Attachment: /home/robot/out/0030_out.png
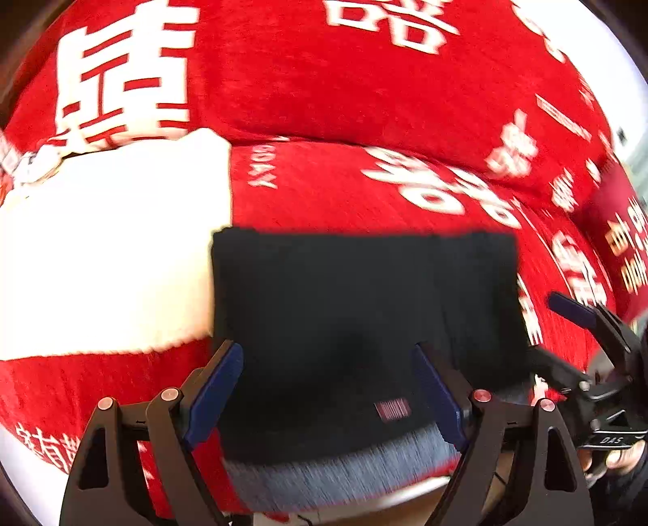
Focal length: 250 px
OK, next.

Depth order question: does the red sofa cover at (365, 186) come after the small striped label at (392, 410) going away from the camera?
yes
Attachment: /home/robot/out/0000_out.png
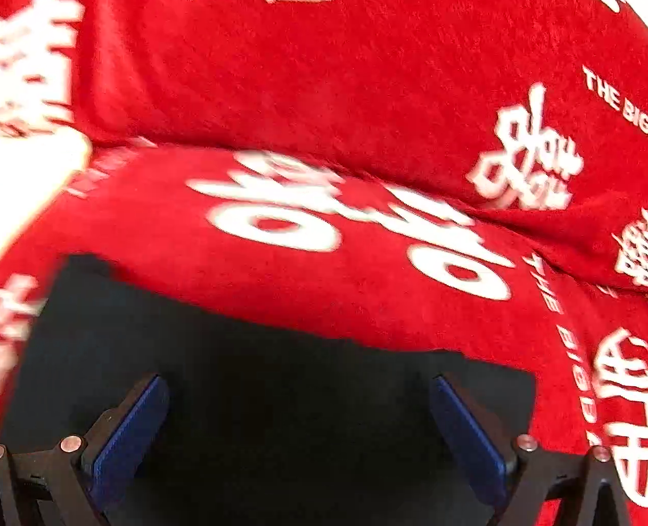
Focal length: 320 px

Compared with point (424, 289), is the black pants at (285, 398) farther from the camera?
no
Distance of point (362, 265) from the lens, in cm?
27.9 cm
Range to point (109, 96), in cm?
33.3 cm
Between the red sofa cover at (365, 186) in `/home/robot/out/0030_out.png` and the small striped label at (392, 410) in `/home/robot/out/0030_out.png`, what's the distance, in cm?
29.5 cm
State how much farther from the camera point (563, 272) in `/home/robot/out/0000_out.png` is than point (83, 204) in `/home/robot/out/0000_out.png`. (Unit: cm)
11.7 cm
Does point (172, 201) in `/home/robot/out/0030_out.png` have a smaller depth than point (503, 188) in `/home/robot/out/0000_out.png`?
yes
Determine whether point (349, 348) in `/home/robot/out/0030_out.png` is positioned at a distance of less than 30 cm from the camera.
yes
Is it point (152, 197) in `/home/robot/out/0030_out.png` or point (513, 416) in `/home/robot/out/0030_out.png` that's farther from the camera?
point (152, 197) in `/home/robot/out/0030_out.png`
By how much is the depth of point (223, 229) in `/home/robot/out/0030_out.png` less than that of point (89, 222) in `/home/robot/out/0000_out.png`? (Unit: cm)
7.4 cm
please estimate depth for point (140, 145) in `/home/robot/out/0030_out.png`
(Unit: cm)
29.8 cm
